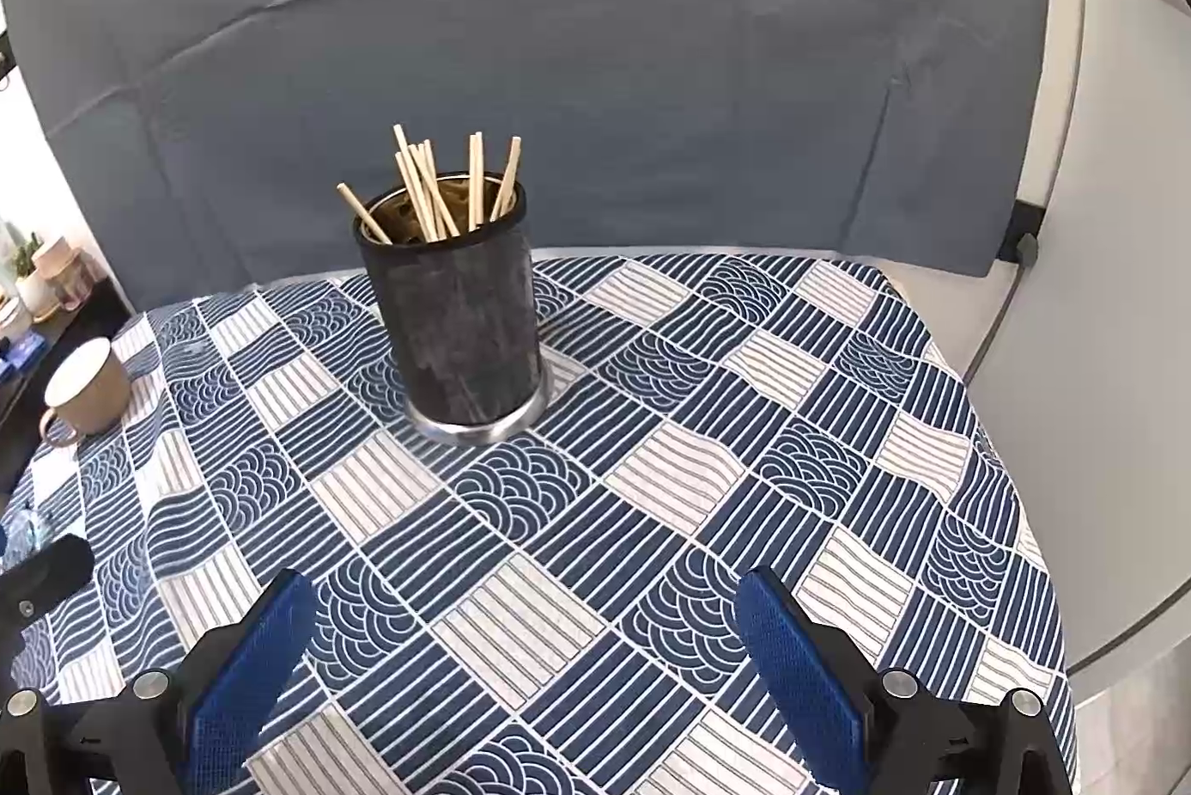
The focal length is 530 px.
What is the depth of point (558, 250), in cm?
53.3
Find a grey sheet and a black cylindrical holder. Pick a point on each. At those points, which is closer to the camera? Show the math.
Grey sheet: at (732, 49), depth: about 34.6 cm
Black cylindrical holder: at (455, 302), depth: about 29.7 cm
Comparison: 29.7 < 34.6
Closer: black cylindrical holder
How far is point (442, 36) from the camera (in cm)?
36.1
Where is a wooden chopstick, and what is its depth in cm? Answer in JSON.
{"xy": [512, 162], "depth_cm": 29.6}
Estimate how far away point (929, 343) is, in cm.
39.1
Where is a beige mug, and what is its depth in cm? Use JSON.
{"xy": [88, 391], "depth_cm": 40.6}
